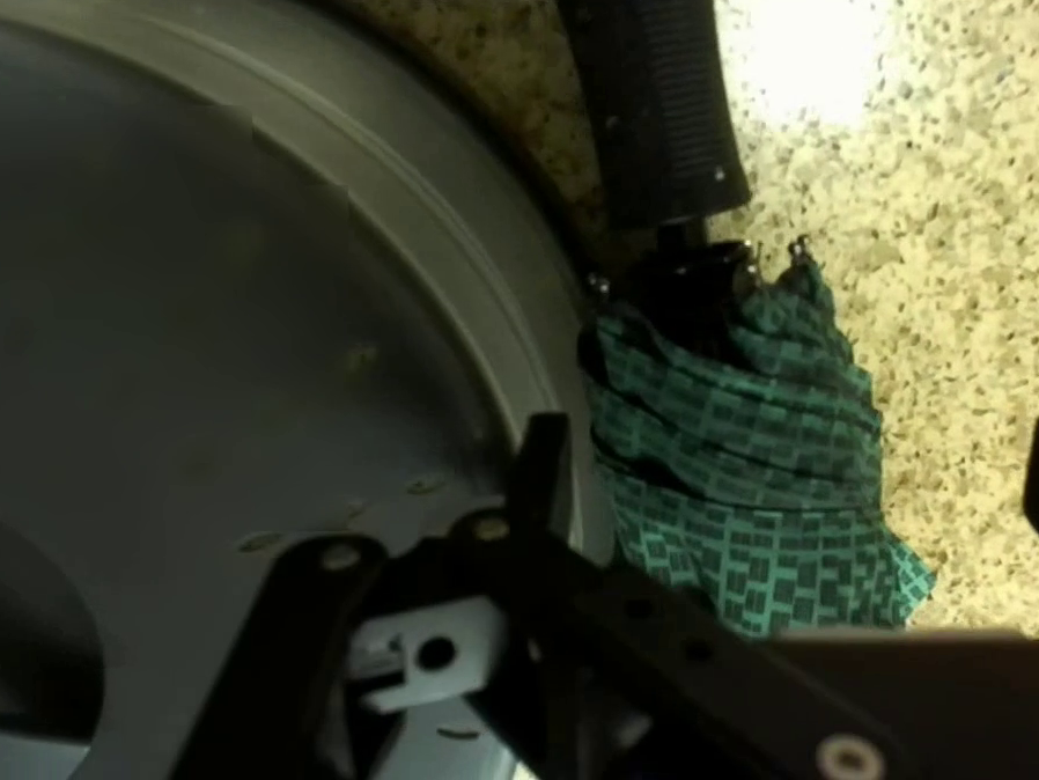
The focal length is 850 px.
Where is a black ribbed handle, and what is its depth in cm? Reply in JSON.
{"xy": [636, 8], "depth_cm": 16.8}
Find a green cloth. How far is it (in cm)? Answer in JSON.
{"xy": [739, 448], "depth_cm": 18.2}
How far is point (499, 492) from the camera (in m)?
0.163
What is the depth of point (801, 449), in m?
0.182
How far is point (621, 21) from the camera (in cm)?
16.9
